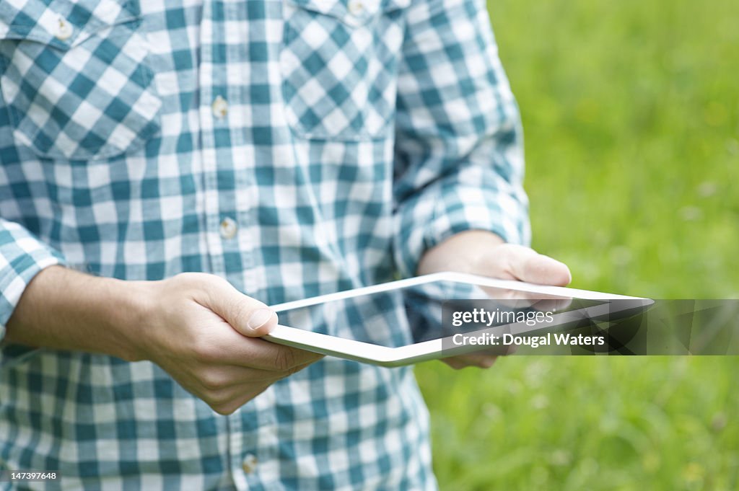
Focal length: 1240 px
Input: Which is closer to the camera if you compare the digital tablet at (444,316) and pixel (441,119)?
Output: Depth-wise, of the digital tablet at (444,316) and pixel (441,119), the nearer is the digital tablet at (444,316).
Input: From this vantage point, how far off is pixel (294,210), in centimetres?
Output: In camera coordinates, pixel (294,210) has a depth of 100.4cm.
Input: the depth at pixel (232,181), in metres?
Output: Along the camera's viewing axis, pixel (232,181) is 0.978m out.
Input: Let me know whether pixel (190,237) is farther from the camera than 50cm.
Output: yes
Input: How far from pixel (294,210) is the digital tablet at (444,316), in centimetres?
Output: From the digital tablet at (444,316) to pixel (294,210) it is 18.2cm.
